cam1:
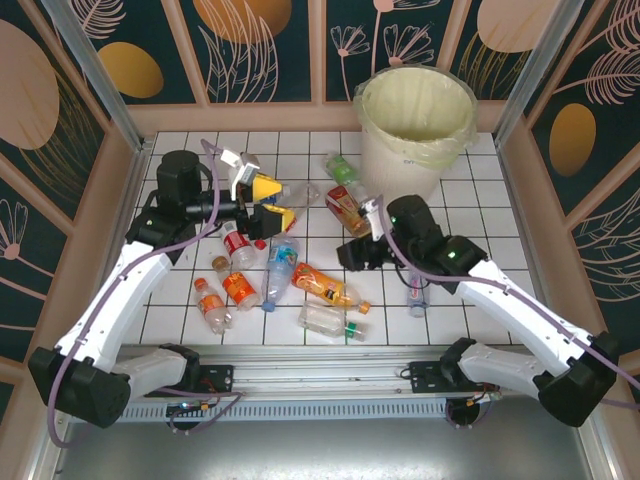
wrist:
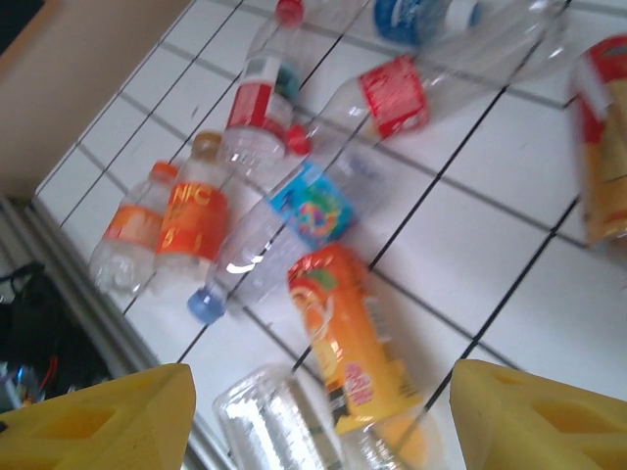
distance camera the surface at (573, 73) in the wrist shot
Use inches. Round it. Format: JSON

{"result_in": 11}

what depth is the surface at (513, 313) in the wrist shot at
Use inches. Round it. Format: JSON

{"result_in": 11}

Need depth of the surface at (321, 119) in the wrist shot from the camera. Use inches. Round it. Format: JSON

{"result_in": 15}

